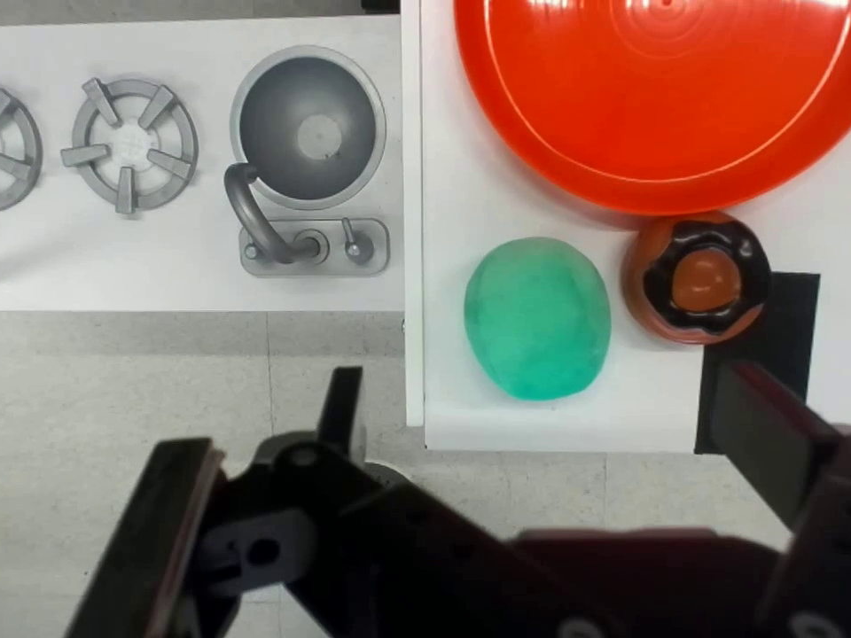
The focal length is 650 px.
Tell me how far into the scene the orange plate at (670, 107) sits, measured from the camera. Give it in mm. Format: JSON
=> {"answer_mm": 286}
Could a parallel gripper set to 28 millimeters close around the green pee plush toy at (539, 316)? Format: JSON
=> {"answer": false}
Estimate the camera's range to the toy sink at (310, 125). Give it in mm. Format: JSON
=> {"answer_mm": 700}
